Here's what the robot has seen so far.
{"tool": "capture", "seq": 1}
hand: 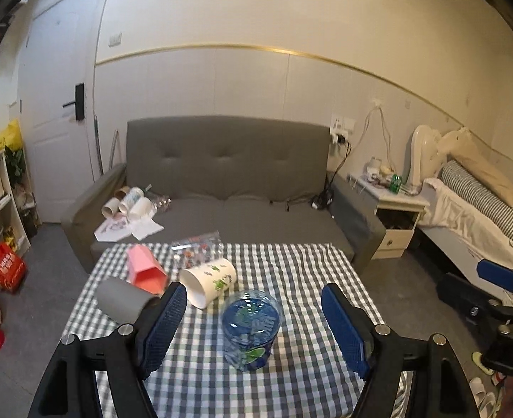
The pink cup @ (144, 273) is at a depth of 0.329 meters.
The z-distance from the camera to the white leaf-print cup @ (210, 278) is 0.332 meters.
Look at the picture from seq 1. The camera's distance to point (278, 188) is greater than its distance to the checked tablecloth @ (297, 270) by 0.783 meters.
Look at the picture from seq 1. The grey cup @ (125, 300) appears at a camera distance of 0.255 meters.
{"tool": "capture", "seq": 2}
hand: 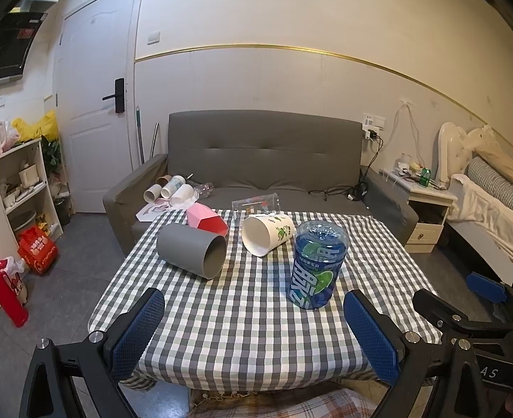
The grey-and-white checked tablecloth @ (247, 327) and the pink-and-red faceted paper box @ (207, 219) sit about 0.204 meters from each other.
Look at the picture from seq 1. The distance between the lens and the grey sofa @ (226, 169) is 1.176 meters.
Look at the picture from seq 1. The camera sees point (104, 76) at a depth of 0.933 meters.
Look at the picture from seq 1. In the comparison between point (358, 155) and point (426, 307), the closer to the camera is point (426, 307).
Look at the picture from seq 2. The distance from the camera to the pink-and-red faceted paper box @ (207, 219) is 0.388 meters.
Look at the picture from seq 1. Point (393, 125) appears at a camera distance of 1.258 meters.
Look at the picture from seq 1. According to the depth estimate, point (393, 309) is 0.929 meters from the camera.
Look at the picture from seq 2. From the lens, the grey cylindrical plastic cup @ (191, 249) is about 0.306 meters away.
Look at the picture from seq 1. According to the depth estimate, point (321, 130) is 1.173 meters from the camera.
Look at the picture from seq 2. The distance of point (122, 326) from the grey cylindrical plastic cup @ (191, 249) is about 0.240 meters.
